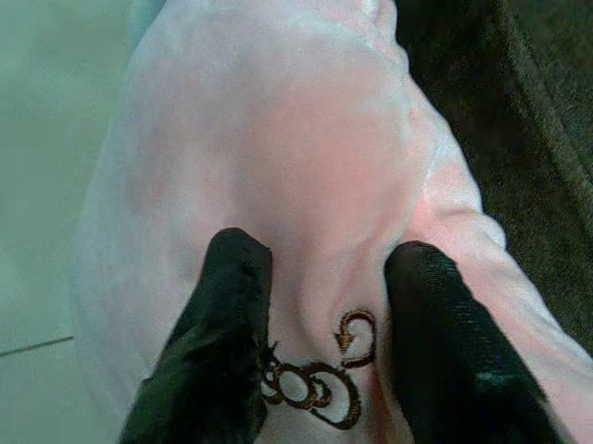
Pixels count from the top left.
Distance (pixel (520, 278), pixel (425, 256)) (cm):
3.1
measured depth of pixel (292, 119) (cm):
10.7
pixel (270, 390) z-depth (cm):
9.4
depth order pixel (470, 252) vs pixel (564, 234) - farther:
pixel (564, 234)
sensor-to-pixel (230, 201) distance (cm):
12.1
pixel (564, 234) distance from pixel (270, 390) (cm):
12.7
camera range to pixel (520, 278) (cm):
9.6
